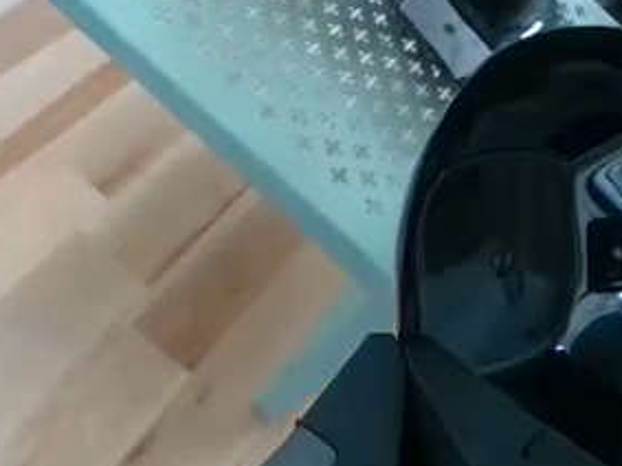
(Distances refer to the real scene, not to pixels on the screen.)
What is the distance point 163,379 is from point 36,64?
18.8 cm

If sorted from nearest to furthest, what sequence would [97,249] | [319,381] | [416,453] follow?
[416,453] < [319,381] < [97,249]

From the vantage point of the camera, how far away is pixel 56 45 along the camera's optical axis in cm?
40.9

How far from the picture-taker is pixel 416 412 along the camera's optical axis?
0.281ft

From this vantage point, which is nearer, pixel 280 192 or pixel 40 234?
pixel 280 192

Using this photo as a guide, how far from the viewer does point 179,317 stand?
365 mm

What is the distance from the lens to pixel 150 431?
33.4 centimetres

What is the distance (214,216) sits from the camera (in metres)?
0.401

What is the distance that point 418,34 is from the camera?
0.283 metres

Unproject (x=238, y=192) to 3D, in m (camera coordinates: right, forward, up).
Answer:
(-0.041, 0.415, 0.023)

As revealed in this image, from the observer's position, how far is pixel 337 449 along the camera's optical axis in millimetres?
68

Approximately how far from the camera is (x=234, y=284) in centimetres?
38.7

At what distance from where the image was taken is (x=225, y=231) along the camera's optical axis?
15.75 inches

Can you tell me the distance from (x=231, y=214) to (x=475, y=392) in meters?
0.330

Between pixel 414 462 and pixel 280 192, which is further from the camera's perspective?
pixel 280 192

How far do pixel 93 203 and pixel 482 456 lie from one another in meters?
0.335

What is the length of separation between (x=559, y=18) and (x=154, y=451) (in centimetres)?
26.3

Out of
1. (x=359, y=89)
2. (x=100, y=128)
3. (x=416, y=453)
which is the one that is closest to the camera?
(x=416, y=453)

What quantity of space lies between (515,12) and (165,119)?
0.209m

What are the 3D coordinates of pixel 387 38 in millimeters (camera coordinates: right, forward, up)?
(32, 291, 79)

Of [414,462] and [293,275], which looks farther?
[293,275]

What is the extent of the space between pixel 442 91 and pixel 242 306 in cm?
16.1

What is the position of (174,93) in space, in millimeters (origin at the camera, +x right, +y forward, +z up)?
(-45, 240, 46)
